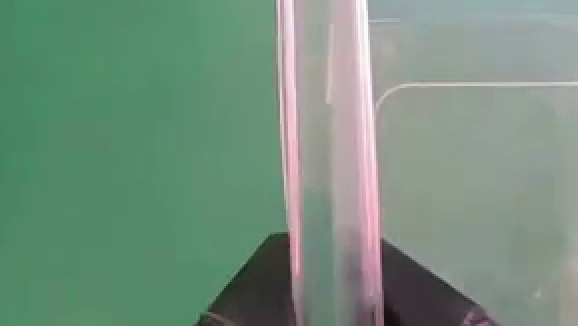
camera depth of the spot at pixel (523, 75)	10in.
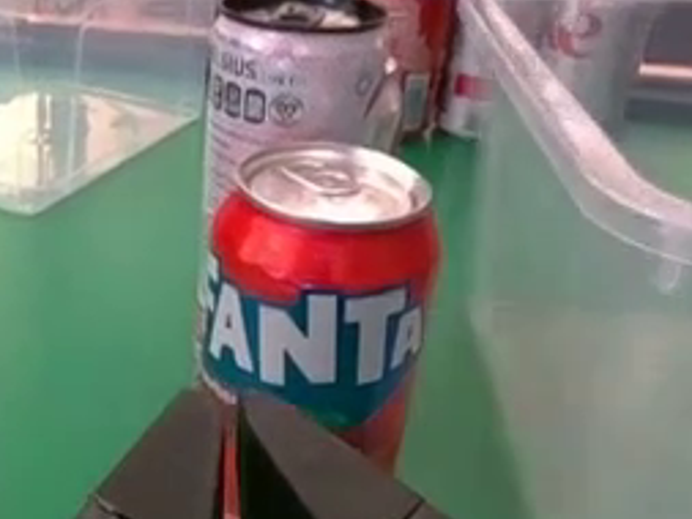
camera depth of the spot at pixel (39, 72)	16in.
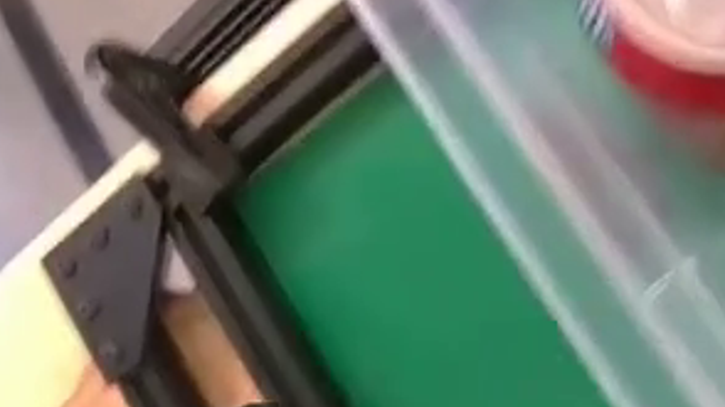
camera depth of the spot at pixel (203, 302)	12in.
